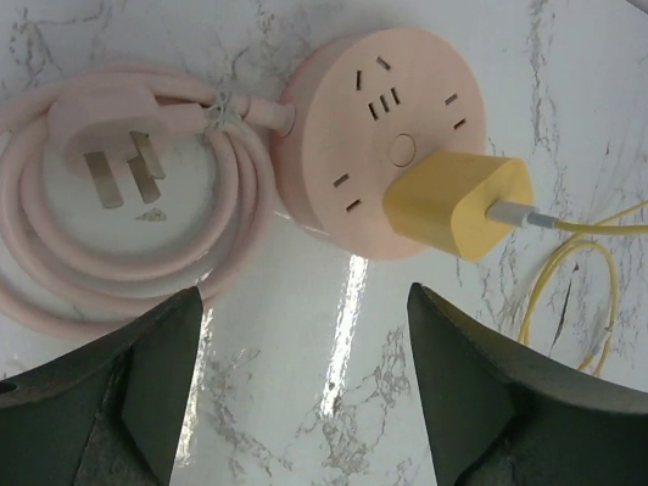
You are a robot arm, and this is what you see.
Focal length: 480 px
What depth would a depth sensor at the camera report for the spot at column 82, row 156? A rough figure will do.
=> The spot at column 82, row 156 has a depth from the camera of 15cm.
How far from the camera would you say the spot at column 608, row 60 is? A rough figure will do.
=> From the lens, the spot at column 608, row 60 is about 31cm away.
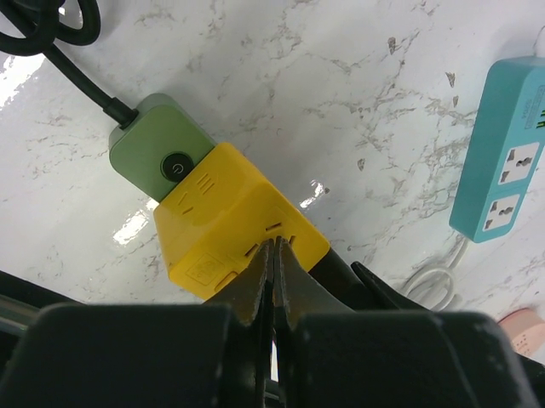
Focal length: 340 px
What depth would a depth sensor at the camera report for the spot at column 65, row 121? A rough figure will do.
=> The spot at column 65, row 121 has a depth from the camera of 18cm.
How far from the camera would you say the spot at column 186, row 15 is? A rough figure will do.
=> From the lens, the spot at column 186, row 15 is about 17cm away.
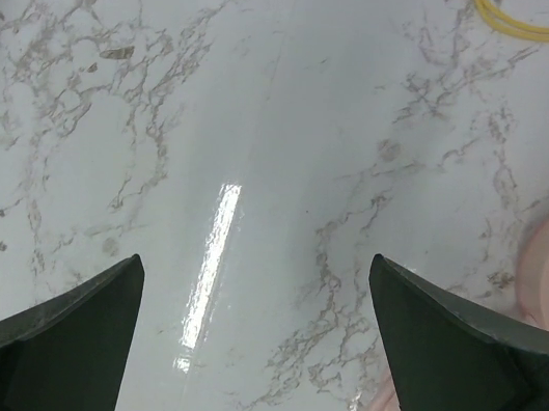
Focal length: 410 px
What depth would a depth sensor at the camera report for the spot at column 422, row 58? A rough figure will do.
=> The spot at column 422, row 58 has a depth from the camera of 24cm.
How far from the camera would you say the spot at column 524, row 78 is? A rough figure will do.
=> From the lens, the spot at column 524, row 78 is about 23cm away.
